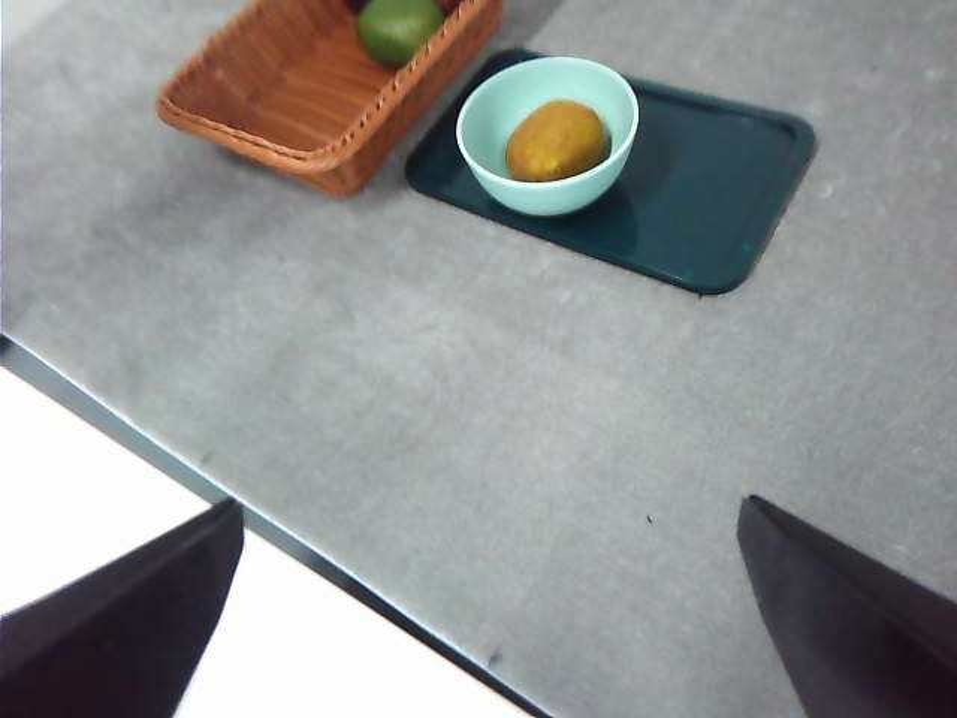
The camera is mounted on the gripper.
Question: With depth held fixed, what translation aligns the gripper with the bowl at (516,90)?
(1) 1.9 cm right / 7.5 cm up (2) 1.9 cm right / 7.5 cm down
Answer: (1)

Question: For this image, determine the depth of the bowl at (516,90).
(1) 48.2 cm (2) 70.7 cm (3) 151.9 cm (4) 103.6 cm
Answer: (1)

